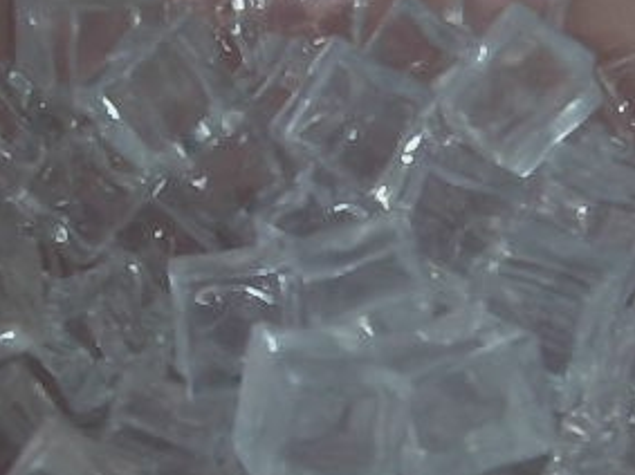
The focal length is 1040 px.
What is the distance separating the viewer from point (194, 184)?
0.207 m

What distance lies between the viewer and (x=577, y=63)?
212mm

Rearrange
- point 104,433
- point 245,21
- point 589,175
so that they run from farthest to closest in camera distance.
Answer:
point 245,21 > point 589,175 > point 104,433

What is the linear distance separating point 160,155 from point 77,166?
0.053 ft

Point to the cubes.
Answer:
[330, 411]

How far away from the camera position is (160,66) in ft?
0.686

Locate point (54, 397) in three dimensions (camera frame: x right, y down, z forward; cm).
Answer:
(-4.3, 2.6, 17.0)

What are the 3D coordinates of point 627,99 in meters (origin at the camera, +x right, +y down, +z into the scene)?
(0.063, -0.028, 0.217)

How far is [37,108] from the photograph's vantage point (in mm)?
209

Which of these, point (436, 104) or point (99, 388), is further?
point (436, 104)

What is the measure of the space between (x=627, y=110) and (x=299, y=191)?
70 millimetres

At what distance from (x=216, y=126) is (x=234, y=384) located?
0.199 feet

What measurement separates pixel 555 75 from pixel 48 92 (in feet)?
0.335

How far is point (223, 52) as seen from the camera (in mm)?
231

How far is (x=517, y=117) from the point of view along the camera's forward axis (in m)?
0.208

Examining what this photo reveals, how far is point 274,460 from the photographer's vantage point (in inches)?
6.32

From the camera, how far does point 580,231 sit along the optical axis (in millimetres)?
197

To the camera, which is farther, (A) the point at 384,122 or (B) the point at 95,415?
(A) the point at 384,122
